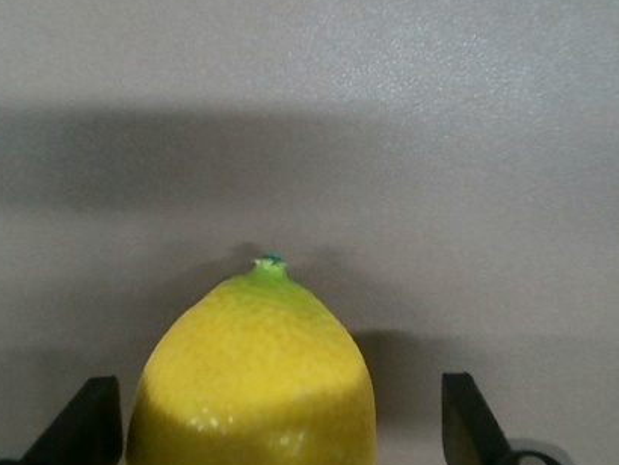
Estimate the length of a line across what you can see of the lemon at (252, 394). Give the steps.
True span ≈ 5.6 cm
Edges: (136, 394), (372, 394)
Span in pixels = 372 - 136 = 236 px
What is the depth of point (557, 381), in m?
0.178
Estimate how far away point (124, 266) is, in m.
0.170
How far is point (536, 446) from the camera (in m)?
0.178
